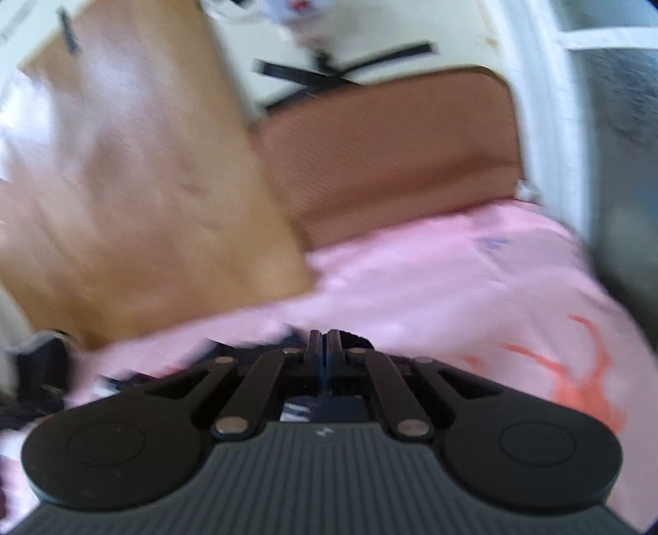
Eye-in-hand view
Q1. Distance of the point at (320, 128) from the lens? Reply in plain English.
A1. The distance from the camera to the point at (320, 128) is 32.9 cm.

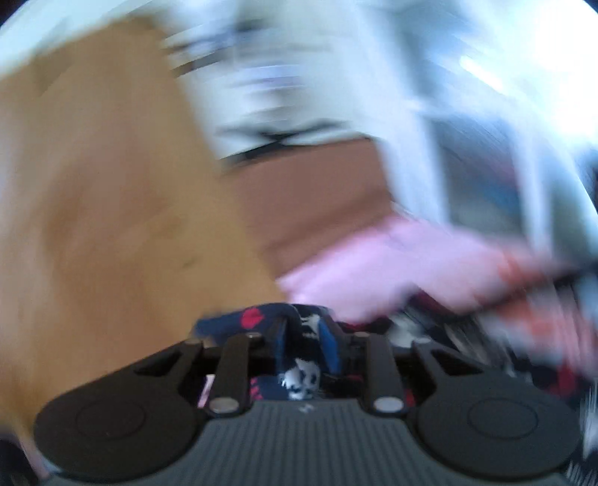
Q2. Distance of the point at (300, 22) from the lens? Reply in plain English.
A2. The distance from the camera to the point at (300, 22) is 42.4 cm.

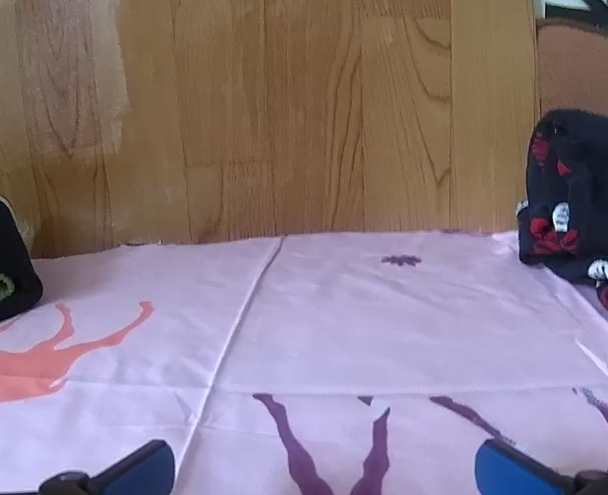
Q3. Distance of the point at (229, 52) from the lens? Reply in plain English.
A3. The distance from the camera to the point at (229, 52) is 42.5 cm.

